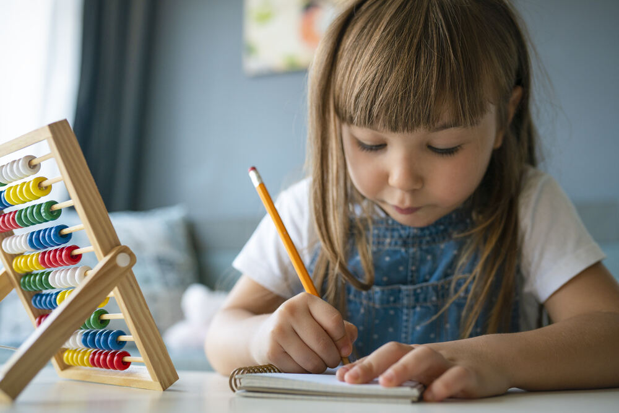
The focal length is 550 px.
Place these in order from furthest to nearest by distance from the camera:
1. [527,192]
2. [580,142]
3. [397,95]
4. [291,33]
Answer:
[291,33]
[580,142]
[527,192]
[397,95]

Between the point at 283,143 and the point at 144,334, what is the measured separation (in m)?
2.03

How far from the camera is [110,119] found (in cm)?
269

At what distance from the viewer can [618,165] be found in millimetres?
1896

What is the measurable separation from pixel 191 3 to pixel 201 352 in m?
1.86

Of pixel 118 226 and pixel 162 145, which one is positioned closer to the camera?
pixel 118 226

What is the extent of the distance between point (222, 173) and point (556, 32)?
1559mm

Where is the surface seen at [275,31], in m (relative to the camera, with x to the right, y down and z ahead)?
(-0.15, -0.80, 2.51)

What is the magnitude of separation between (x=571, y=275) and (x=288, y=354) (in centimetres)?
46

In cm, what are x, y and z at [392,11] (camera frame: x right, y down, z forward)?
(11, -27, 76)

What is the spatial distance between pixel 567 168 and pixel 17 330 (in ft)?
6.34

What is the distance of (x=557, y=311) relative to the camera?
2.70 ft

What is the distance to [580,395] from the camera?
527mm

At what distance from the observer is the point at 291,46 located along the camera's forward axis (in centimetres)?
247

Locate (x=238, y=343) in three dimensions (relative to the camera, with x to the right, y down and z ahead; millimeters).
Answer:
(-97, 188, 757)

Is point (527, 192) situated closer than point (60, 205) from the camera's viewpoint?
No

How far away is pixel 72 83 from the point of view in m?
2.44

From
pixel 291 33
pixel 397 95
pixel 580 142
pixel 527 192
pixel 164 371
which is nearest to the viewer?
pixel 164 371

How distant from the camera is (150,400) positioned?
0.48 meters

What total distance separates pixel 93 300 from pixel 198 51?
2.46 meters

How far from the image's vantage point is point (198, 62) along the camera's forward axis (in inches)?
109

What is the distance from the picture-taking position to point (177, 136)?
9.18ft

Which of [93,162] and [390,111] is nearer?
[390,111]
